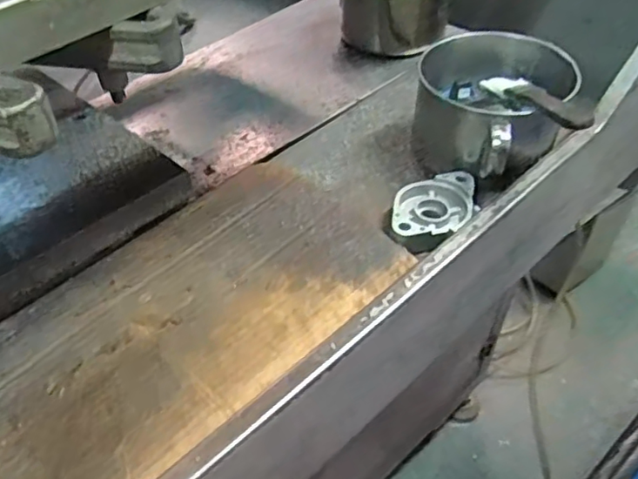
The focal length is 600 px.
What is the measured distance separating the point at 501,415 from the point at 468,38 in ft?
3.229

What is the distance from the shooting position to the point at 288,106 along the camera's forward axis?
27.80 inches

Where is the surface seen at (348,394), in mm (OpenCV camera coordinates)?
(21, 117, 443)

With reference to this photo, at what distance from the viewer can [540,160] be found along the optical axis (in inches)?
22.16

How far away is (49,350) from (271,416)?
0.173 m

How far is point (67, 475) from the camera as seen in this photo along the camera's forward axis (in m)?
0.354

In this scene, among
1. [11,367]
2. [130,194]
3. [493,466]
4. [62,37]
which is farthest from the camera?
[493,466]

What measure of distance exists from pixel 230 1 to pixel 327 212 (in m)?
0.738

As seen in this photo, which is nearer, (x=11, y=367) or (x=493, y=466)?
(x=11, y=367)

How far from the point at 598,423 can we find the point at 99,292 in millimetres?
1233

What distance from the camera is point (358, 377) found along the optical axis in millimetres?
436

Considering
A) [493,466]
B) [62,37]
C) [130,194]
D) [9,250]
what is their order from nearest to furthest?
[62,37] → [9,250] → [130,194] → [493,466]

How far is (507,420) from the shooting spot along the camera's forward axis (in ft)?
4.369

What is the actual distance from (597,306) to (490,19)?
0.797 m

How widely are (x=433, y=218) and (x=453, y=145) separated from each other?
0.264ft

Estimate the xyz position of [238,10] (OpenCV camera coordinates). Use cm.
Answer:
(-14.9, -41.3, 111.7)

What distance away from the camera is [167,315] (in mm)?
439

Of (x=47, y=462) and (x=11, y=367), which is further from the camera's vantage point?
(x=11, y=367)

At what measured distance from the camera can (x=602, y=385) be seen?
1.482 meters

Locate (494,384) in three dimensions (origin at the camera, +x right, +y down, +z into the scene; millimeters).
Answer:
(394, 331, 1375)

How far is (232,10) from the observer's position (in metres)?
1.119

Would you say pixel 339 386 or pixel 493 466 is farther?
pixel 493 466

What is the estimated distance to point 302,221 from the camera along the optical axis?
0.509m
